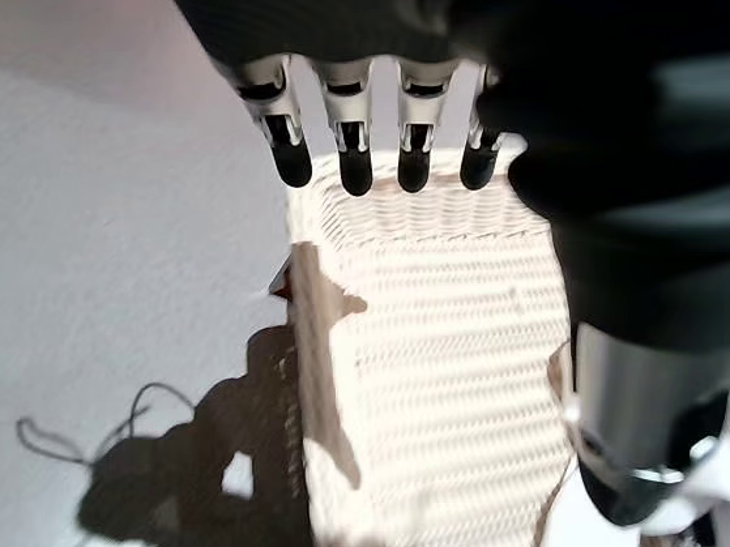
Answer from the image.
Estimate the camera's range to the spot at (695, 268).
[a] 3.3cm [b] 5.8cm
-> b
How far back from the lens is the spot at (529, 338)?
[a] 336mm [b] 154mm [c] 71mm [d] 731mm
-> a
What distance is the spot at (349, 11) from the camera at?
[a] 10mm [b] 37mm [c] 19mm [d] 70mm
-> d
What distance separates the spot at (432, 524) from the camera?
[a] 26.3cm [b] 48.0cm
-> a
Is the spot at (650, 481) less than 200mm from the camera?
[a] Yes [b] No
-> a
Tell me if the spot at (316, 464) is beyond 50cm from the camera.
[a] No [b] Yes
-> a
